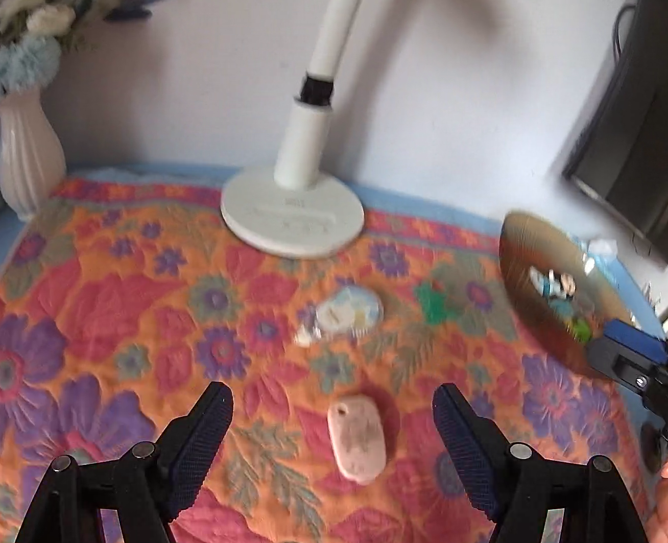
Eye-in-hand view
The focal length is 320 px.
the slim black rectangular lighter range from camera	not found
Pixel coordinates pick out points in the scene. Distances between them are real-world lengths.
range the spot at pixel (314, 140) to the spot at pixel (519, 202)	0.384 m
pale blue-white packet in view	yes
